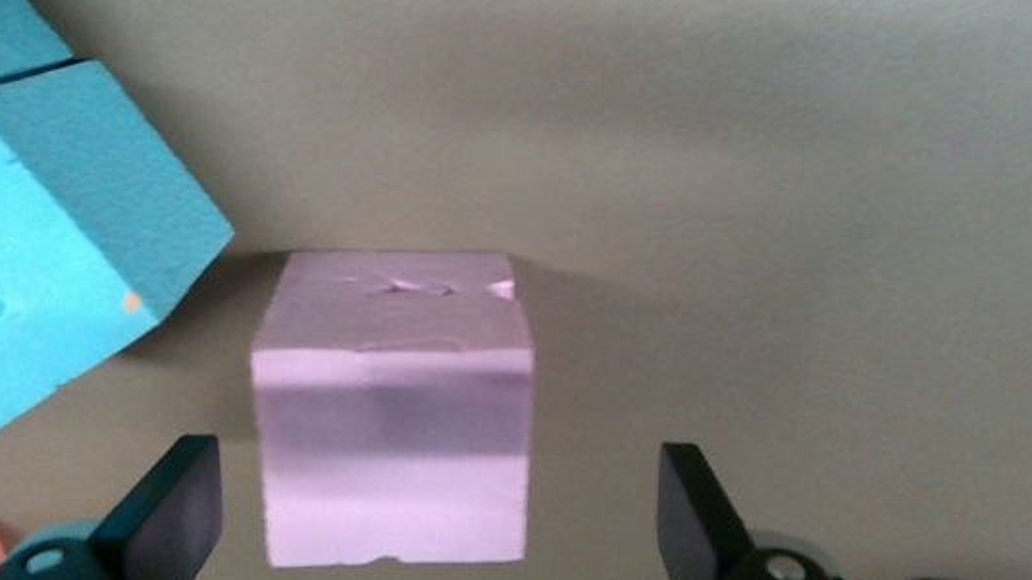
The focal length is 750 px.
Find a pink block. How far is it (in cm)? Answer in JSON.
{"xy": [393, 355], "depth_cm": 16.0}
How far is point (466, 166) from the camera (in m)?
0.212
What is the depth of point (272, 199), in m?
0.211
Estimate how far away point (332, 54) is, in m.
0.200
